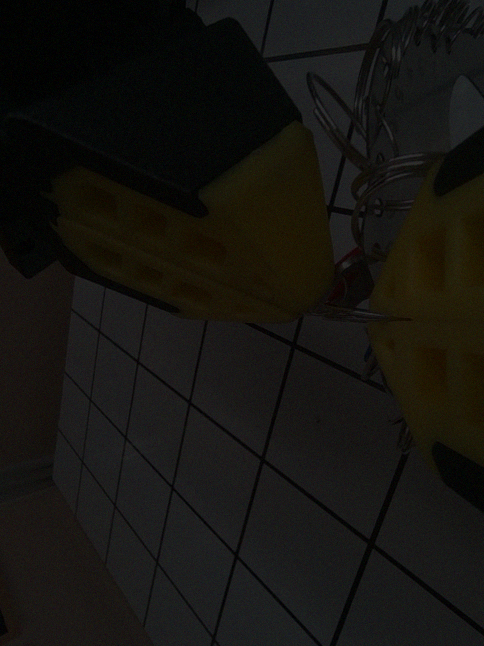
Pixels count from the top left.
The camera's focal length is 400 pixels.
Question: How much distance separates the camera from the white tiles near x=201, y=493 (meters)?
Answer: approx. 0.380 m

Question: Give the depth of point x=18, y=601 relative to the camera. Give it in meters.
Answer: approx. 0.503 m

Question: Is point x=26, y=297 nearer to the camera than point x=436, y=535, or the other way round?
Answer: point x=436, y=535

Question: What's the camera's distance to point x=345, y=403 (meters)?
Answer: approx. 0.268 m

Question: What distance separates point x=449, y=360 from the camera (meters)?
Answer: approx. 0.061 m

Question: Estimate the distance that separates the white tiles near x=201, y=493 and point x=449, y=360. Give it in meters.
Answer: approx. 0.363 m

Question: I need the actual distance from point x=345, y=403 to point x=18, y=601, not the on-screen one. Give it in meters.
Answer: approx. 0.519 m

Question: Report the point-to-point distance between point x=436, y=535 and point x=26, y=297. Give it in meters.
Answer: approx. 0.585 m

